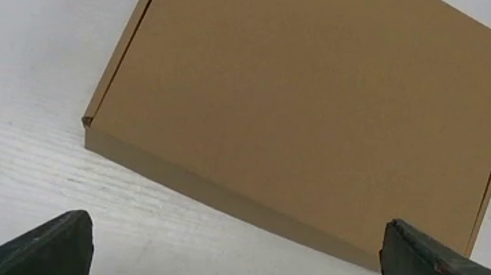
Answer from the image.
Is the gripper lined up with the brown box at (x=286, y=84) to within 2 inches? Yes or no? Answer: no
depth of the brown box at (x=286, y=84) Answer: Approximately 13.1 inches.
